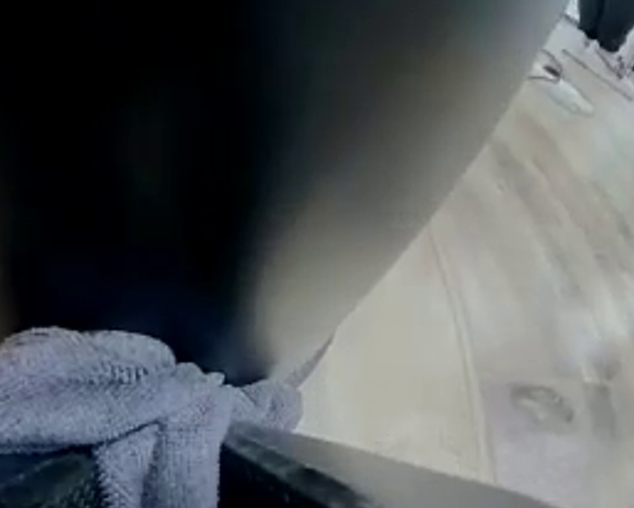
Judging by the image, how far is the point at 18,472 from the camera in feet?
0.181

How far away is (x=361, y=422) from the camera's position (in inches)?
6.94

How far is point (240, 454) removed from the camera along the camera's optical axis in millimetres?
89

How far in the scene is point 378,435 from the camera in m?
0.176

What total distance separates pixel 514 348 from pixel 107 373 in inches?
9.70

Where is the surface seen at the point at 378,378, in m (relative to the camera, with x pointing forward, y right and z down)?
(0.195, 0.033, 0.062)

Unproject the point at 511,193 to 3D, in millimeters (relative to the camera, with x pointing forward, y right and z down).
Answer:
(379, 194, -57)

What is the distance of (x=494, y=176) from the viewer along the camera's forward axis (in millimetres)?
390

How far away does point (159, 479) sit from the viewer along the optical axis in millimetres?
82

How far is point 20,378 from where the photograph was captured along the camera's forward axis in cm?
6.1

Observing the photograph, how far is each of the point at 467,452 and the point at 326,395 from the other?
0.081m

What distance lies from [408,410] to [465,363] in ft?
0.172

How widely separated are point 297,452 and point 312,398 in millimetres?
86

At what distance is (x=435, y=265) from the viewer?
0.266 m
